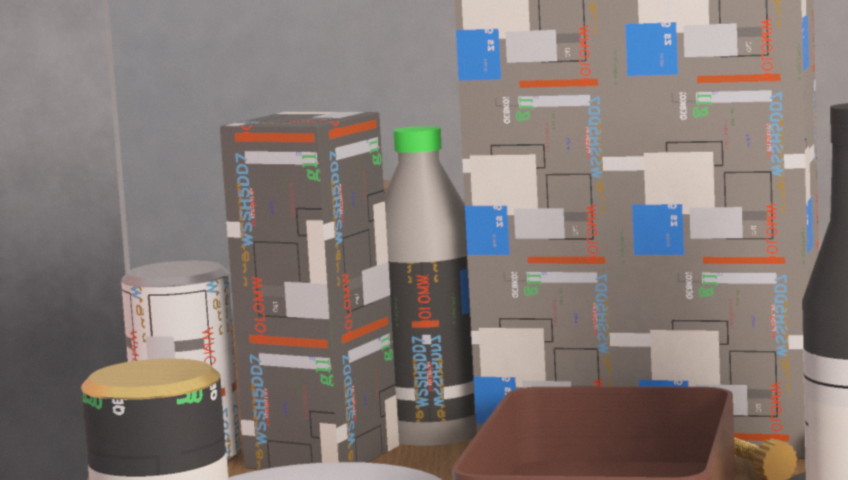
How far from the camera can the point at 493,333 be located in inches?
47.54

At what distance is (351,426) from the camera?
1.187 meters

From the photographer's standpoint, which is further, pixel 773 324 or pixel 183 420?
pixel 773 324

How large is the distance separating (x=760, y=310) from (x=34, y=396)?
4.593ft

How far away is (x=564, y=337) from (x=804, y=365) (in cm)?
26.9

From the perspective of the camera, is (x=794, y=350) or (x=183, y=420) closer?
(x=183, y=420)

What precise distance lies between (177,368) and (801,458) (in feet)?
1.352

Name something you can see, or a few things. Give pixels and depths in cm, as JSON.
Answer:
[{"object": "tray", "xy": [605, 435], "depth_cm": 116.7}, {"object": "bolt", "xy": [768, 458], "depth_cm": 111.2}]

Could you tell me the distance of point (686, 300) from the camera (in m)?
1.167

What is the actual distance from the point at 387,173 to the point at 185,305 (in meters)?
2.703

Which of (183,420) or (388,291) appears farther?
(388,291)

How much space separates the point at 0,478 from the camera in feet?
7.852

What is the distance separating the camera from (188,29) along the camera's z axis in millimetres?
3932

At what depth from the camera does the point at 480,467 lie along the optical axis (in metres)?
1.070

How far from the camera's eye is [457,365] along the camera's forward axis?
4.050 ft

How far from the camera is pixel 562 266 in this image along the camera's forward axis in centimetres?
118.7

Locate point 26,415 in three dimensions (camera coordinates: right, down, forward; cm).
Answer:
(-48.2, 21.3, 237.9)

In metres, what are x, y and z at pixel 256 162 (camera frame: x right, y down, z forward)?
(-0.100, -0.046, 1.165)
